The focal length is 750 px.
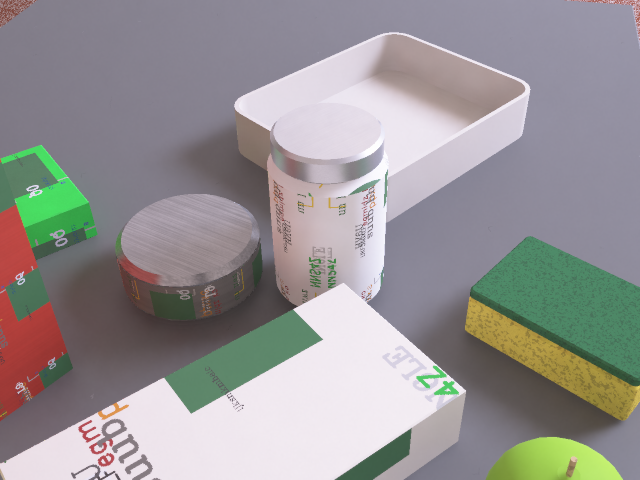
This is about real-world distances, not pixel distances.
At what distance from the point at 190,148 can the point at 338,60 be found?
0.470 feet

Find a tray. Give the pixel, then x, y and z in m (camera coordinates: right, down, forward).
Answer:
(407, 106), at (0.072, -0.109, 0.616)

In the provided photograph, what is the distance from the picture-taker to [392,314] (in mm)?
438

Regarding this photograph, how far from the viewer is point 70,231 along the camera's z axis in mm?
485

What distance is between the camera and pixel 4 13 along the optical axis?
9.221 feet

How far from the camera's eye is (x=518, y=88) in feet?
1.895

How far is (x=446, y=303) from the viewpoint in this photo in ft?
1.456

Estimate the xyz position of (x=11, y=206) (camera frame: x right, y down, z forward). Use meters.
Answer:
(-0.138, -0.015, 0.337)

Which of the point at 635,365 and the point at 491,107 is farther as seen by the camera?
the point at 491,107

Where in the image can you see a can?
(190, 257)

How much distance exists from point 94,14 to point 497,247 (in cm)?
51.7

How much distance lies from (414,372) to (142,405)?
0.126 metres

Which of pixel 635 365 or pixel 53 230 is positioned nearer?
pixel 635 365

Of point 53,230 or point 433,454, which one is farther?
point 53,230

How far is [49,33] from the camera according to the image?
746 millimetres

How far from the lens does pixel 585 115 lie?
605mm

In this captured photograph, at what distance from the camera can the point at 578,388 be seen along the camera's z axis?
15.13 inches

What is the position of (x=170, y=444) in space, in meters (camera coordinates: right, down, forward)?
(-0.064, 0.088, 0.324)

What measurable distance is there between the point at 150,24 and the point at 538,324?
21.12 inches
